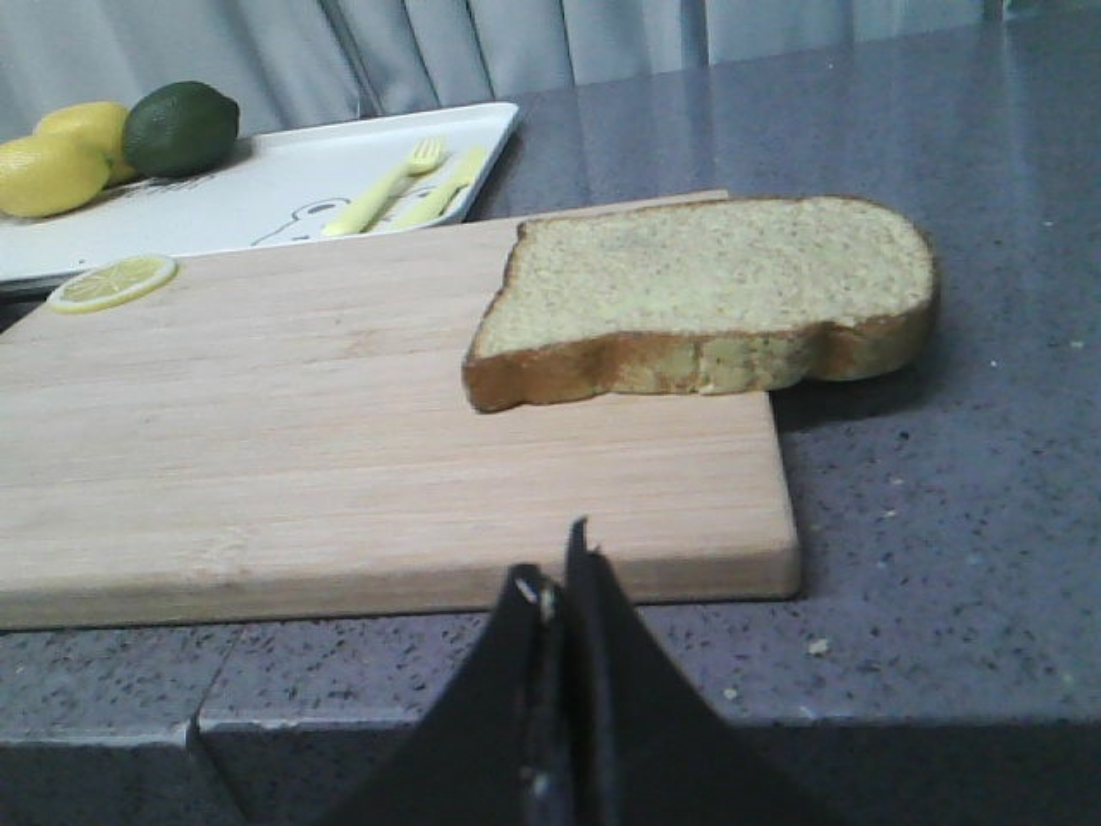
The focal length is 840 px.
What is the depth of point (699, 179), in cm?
46.8
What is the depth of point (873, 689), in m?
0.174
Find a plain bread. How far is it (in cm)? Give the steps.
Position in the image: (714, 302)
Edges: (485, 311), (937, 276)
Span in the image = √((937 − 485)² + (311 − 276)²) = 453 px
Real span ≈ 14.1 cm
Distance from the camera = focal length × real span ÷ span in the image = 840 × 14.1 ÷ 453 = 26.1 cm
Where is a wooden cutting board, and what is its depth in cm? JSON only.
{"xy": [346, 431], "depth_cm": 26.6}
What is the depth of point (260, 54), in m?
0.761
